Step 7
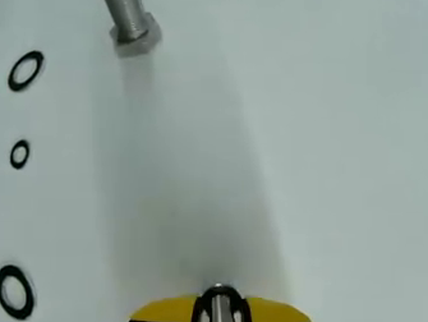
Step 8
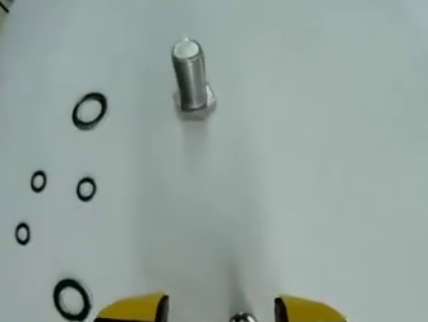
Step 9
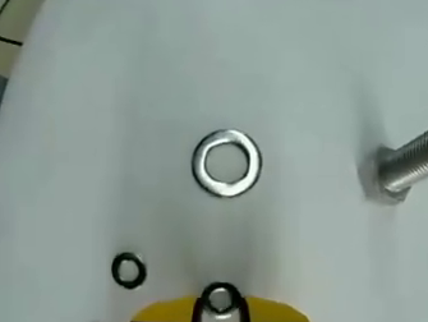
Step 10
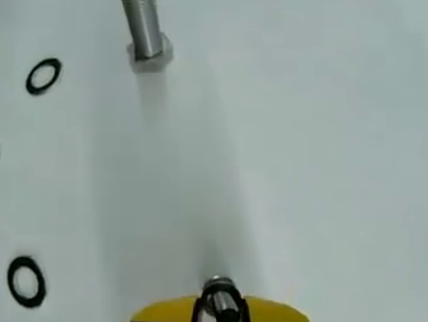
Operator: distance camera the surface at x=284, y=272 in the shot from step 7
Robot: I'd estimate 12.6 centimetres.
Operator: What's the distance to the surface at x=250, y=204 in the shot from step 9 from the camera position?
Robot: Around 13.1 centimetres.
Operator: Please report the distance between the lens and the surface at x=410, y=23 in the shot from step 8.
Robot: I'd estimate 25.4 centimetres.
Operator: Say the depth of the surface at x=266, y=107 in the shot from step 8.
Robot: It's roughly 21.0 centimetres from the lens.
